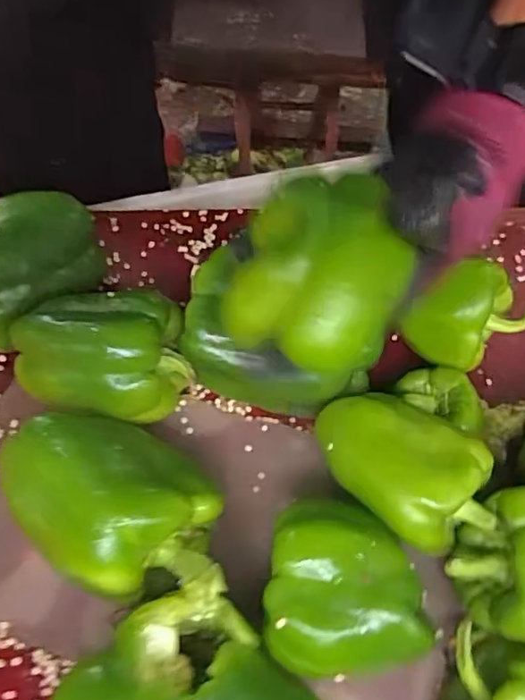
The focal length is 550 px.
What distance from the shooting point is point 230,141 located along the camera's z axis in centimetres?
105.9

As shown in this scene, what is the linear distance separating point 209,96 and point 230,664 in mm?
1025

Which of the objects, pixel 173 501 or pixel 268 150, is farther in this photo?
pixel 268 150

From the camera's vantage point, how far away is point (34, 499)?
28.4cm

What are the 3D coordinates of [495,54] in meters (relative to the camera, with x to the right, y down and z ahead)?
(0.121, -0.150, 0.295)

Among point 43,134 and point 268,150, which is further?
point 268,150

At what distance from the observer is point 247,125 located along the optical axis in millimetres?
907

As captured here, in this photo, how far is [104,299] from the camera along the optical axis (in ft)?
1.166

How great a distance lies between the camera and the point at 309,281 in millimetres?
207

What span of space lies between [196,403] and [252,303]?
17.9 cm

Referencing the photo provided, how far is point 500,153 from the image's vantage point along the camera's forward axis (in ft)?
0.913

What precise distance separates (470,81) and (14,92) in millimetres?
400

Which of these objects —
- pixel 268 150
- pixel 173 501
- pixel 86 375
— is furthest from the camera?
pixel 268 150

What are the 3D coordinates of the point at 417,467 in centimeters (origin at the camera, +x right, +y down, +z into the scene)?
(8.2, 6.2, 27.9)

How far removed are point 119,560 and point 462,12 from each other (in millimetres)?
322

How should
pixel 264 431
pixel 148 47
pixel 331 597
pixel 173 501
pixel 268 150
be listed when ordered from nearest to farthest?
pixel 331 597 < pixel 173 501 < pixel 264 431 < pixel 148 47 < pixel 268 150

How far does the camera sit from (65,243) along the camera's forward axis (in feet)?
1.310

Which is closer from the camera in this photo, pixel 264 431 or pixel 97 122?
pixel 264 431

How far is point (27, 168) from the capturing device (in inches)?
21.45

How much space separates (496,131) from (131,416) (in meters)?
0.252

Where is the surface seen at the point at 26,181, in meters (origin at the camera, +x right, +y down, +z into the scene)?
(-0.217, -0.152, 0.547)

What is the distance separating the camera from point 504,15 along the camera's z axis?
29.7 centimetres

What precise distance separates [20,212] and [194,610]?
0.911ft
